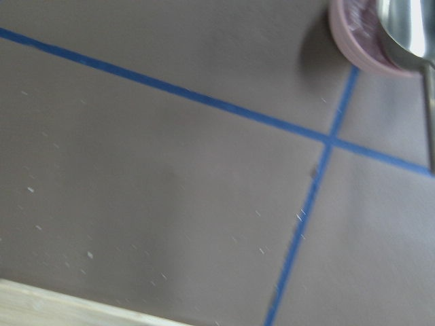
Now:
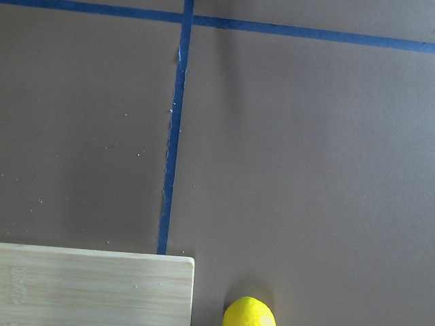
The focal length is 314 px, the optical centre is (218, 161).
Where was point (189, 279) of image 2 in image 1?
out of view
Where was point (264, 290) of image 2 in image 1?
out of view
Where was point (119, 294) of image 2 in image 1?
out of view
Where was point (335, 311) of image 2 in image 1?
out of view
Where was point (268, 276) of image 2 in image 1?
out of view
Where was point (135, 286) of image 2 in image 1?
out of view
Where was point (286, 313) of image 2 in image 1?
out of view
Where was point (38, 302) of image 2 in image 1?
out of view
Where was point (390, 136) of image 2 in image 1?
out of view
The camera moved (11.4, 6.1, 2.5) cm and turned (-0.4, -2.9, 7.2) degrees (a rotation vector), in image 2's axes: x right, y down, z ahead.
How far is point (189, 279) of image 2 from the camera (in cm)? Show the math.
In image 1: out of view, so can't triangulate
Depth ≈ 32.2 cm
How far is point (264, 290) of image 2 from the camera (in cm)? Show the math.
In image 1: out of view, so can't triangulate
Depth ≈ 33.2 cm
